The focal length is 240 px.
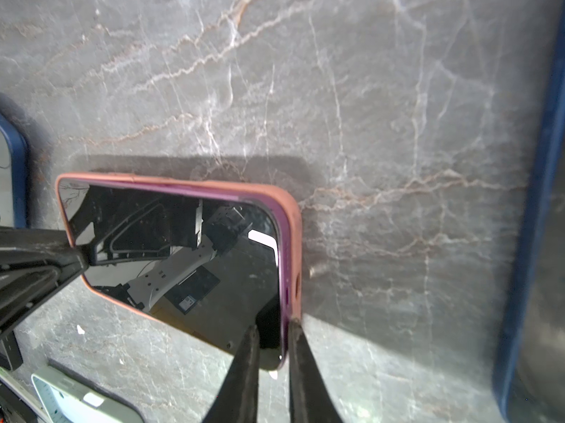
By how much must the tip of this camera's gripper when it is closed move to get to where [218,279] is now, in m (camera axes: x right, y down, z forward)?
(-0.023, -0.020, 0.006)

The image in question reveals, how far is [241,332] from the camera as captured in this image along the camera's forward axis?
0.10 meters

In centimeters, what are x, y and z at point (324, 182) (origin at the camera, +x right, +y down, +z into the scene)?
(1.5, -1.0, 8.9)

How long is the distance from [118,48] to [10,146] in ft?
0.36

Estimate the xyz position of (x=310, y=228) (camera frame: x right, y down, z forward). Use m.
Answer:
(0.011, 0.006, 0.096)

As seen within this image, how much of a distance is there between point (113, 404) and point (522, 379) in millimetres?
266

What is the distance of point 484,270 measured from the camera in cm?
7.8

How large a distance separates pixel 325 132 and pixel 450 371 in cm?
9.2

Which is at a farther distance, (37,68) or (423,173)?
(37,68)

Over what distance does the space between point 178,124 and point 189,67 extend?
0.076 ft

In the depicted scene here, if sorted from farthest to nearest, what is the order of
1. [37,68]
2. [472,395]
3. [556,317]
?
[37,68], [472,395], [556,317]

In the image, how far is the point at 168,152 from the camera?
11.3cm

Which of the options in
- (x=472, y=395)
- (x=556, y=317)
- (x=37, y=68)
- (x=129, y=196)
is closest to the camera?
(x=556, y=317)

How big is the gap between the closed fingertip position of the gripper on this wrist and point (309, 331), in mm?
22

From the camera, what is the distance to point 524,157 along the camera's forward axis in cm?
6.7

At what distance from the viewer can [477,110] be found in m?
0.07

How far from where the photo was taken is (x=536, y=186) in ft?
0.21

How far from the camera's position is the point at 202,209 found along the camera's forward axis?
9.6 cm

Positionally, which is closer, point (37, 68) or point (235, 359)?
point (235, 359)

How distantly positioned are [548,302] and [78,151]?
8.44 inches

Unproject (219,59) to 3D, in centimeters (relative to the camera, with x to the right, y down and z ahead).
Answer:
(-2.5, -5.6, 9.1)

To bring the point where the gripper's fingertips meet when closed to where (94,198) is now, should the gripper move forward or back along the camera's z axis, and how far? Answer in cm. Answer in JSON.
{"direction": "forward", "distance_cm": 2.4}

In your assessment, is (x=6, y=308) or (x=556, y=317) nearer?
(x=556, y=317)

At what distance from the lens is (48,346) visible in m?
0.23

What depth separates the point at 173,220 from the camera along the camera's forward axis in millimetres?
104

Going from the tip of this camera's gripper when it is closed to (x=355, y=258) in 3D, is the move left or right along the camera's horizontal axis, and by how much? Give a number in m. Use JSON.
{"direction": "right", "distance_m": 0.032}

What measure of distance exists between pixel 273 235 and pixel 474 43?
77 mm
